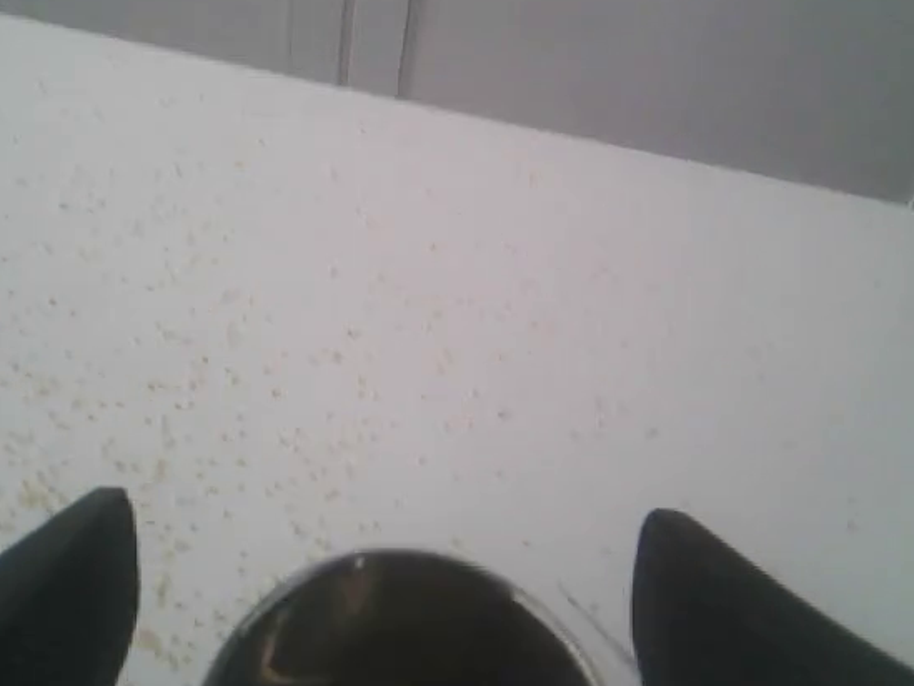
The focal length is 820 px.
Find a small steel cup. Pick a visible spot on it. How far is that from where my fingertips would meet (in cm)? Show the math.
Where the fingertips would meet: pixel (388, 559), depth: about 12.0 cm
Small steel cup: pixel (388, 661), depth: about 15.6 cm
Forward = object depth - fingertip depth = 15.6 - 12.0 = 3.6 cm
Right of the fingertips: about 0.0 cm
Down from the fingertips: about 2.9 cm
Total distance = sqrt(forward^2 + right^2 + down^2) = sqrt(3.6^2 + 0.0^2 + 2.9^2) = 4.6 cm
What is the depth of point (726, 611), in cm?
8.7
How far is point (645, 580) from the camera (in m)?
0.104
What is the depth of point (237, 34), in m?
0.800
